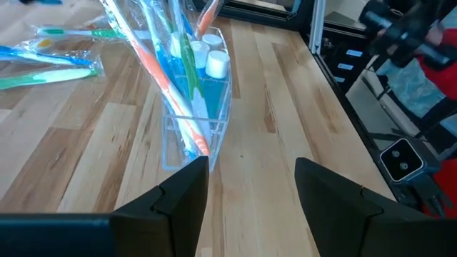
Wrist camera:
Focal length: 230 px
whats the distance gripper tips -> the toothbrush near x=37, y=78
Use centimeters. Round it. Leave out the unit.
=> 31
